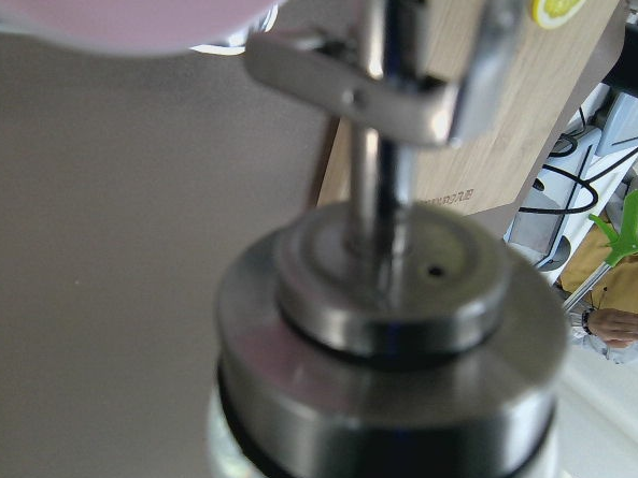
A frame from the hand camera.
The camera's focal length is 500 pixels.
From the camera's viewpoint, the closer of the point at column 497, row 177 and the point at column 341, row 150 is the point at column 341, row 150.
The distance between the lens and the point at column 253, row 146 is 26 centimetres.
The point at column 24, row 14 appears at a camera distance of 6 centimetres.
The picture puts the point at column 580, row 160 at a depth of 77 centimetres.
The camera is separated from the point at column 8, row 380 by 25 centimetres.
In this image, the depth of the point at column 59, row 359 is roughly 27 centimetres.
